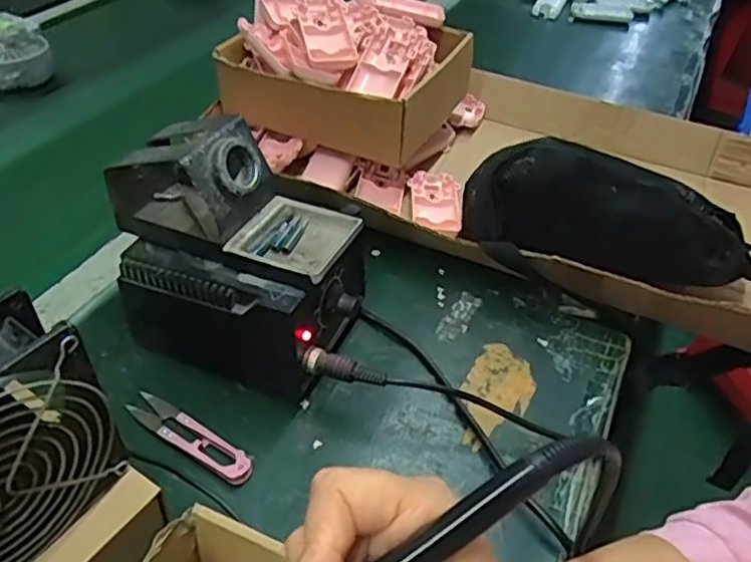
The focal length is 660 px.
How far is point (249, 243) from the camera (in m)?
0.415
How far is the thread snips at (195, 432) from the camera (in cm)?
44.1
